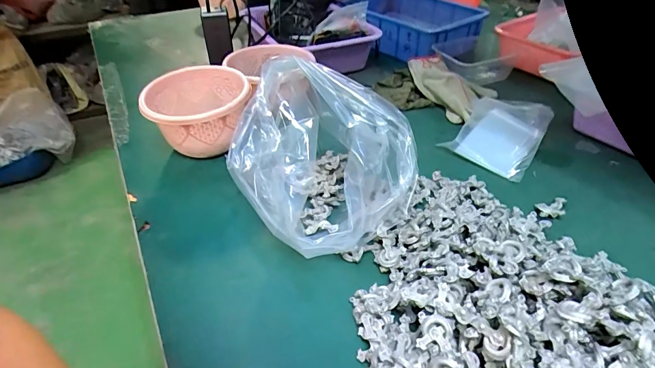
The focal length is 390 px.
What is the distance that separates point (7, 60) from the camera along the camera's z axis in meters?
1.855

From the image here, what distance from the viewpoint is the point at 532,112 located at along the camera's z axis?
60.2 cm

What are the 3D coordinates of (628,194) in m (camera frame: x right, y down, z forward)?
(0.381, 0.013, 0.496)

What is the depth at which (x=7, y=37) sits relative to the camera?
1.821 m

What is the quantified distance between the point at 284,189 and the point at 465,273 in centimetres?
19.4

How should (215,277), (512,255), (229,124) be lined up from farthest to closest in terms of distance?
(229,124) → (215,277) → (512,255)

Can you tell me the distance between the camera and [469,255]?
1.198ft

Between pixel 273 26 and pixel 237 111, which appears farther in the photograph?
pixel 273 26

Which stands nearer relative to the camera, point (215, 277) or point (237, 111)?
point (215, 277)

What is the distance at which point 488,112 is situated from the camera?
1.941ft

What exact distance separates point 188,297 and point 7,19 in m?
2.603

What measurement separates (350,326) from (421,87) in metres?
0.462

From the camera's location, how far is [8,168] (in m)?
1.773

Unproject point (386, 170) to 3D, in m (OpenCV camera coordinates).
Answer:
(0.058, -0.013, 0.385)

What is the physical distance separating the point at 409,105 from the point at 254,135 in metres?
0.334

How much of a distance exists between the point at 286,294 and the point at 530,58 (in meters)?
0.660

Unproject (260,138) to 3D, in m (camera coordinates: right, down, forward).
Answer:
(-0.075, -0.051, 0.435)

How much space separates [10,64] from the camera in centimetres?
186.4

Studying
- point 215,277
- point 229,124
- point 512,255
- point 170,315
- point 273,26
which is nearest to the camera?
point 512,255

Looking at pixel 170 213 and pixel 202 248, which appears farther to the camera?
pixel 170 213

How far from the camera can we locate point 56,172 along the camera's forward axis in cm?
189.2

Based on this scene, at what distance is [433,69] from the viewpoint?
2.255 ft

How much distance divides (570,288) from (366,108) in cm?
23.4
